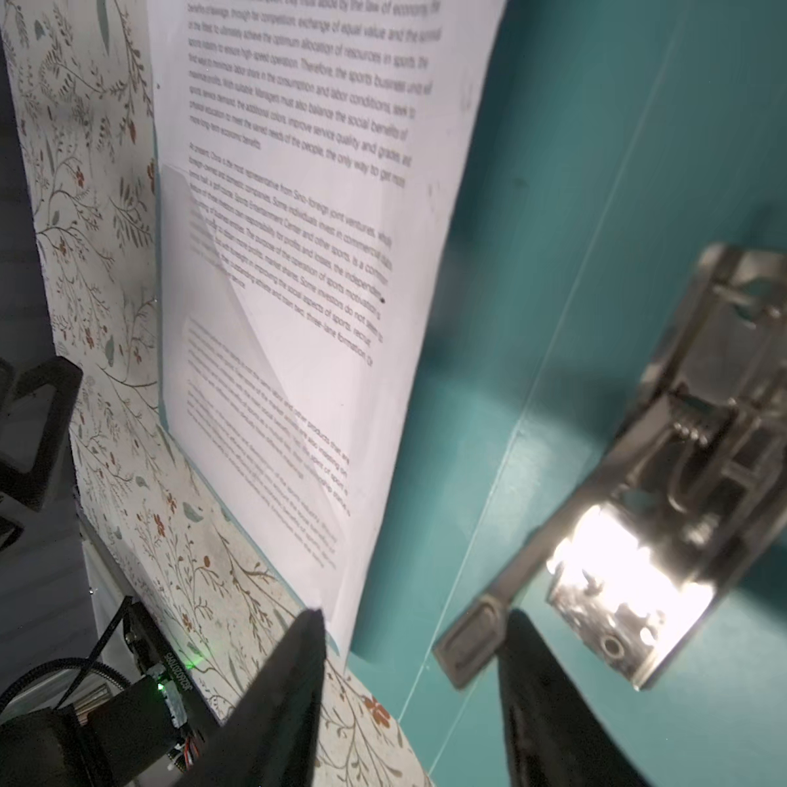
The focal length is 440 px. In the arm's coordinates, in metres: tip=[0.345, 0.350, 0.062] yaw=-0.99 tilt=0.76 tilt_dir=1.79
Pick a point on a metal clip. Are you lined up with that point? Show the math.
Metal clip: at (726, 422)
Where the gripper would land if it went straight down: (516, 538)
Gap right in the picture ~ 0.047 m
Gap up in the picture ~ 0.044 m
Picture right, in the arm's axes = (cos(yaw), sin(yaw)) = (cos(-0.99), sin(-0.99)) = (0.549, -0.836)
Picture up, in the arm's axes = (-sin(yaw), cos(yaw)) = (0.836, 0.549)
Move = gap right * picture right + gap up * picture up = 0.047 * (0.549, -0.836) + 0.044 * (0.836, 0.549) = (0.063, -0.015) m
Target = tip + move = (0.345, 0.350) + (0.063, -0.015) = (0.408, 0.335) m
Distance to move = sqrt(0.063**2 + (-0.015)**2) = 0.065 m
Lined up (within 0.02 m)? 0.065 >= 0.02, so no
